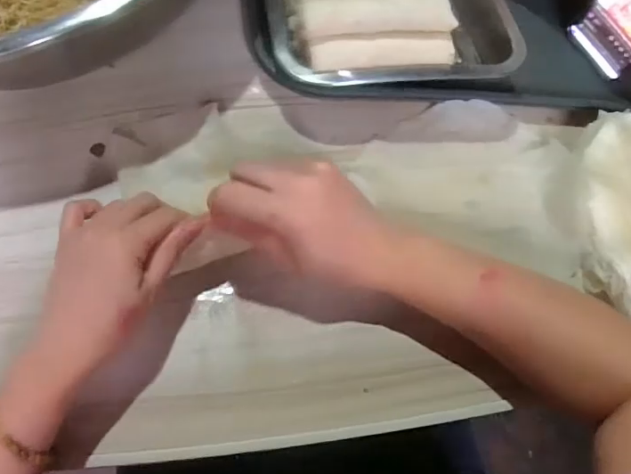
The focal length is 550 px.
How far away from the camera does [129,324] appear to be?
0.325 m

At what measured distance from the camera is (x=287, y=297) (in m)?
0.392

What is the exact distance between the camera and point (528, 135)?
18.76 inches

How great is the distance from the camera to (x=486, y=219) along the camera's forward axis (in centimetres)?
43.4

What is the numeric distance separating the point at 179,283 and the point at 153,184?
0.311ft

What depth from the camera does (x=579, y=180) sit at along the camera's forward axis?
1.397 ft

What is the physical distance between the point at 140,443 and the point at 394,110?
333 millimetres

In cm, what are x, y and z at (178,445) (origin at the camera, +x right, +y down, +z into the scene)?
(-9.5, 14.2, 34.8)

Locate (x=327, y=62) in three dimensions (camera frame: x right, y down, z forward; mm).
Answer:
(9, -132, 396)

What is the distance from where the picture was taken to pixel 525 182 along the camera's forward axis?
456 mm

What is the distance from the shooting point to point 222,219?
1.139 feet

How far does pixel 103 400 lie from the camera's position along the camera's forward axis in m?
0.330

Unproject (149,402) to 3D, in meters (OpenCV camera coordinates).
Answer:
(-0.114, 0.111, 0.350)

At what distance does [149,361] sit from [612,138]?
42.4cm

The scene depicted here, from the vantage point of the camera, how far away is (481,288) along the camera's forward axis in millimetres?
342
